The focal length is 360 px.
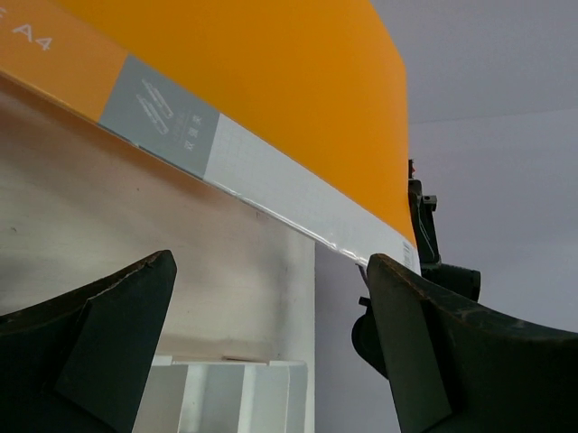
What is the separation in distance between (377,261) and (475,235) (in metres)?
0.597

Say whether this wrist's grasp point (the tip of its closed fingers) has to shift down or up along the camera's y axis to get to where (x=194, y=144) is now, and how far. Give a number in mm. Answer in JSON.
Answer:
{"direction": "up", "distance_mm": 46}

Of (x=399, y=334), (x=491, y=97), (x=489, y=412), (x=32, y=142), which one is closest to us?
(x=489, y=412)

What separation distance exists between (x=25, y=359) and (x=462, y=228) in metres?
0.698

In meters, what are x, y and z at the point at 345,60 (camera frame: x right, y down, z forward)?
(0.043, -0.108, 0.240)

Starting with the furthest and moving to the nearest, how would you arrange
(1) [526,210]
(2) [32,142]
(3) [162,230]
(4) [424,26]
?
(1) [526,210], (4) [424,26], (3) [162,230], (2) [32,142]

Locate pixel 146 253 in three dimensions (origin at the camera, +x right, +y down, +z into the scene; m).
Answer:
(-0.083, 0.020, 0.218)

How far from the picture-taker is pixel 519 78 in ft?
1.738

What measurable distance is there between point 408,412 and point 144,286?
0.090 m

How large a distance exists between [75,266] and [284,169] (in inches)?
4.41

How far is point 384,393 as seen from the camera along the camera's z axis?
638mm

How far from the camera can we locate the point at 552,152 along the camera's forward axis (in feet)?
2.053

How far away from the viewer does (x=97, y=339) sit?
8.9cm

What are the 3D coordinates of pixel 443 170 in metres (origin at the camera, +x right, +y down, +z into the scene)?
(0.310, -0.094, 0.677)

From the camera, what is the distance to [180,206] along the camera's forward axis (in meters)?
0.255

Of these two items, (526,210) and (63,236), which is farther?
(526,210)

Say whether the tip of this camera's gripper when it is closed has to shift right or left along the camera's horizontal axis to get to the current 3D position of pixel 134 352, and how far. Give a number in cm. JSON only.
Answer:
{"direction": "left", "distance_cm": 4.1}

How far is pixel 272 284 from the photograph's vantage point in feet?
1.433

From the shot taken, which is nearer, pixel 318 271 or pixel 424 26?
pixel 424 26

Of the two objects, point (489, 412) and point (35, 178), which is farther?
point (35, 178)

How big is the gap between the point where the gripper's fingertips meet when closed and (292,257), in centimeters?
37.7

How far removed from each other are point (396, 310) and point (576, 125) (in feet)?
2.390

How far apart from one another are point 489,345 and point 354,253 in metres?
0.144

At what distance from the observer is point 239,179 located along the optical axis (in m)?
0.151

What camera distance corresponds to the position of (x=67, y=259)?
6.56 inches

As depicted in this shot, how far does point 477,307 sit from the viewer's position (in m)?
0.087

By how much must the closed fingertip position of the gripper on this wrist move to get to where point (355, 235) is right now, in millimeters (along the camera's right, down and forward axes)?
(49, -7, 61)
